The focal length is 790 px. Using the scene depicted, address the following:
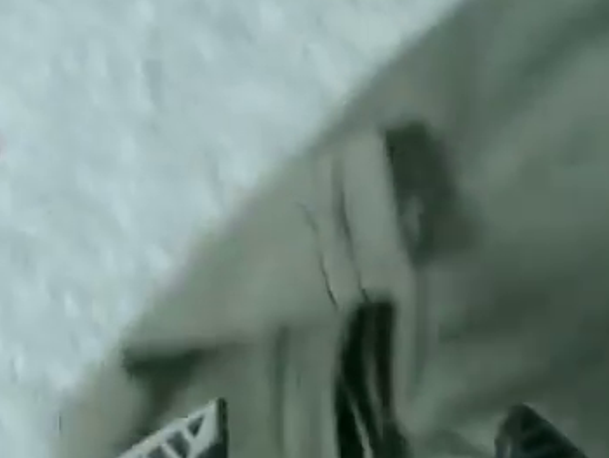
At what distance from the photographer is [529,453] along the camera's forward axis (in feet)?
0.368

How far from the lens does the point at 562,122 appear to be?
0.206 metres

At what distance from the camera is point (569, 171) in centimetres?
20.4

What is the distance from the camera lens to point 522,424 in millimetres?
120
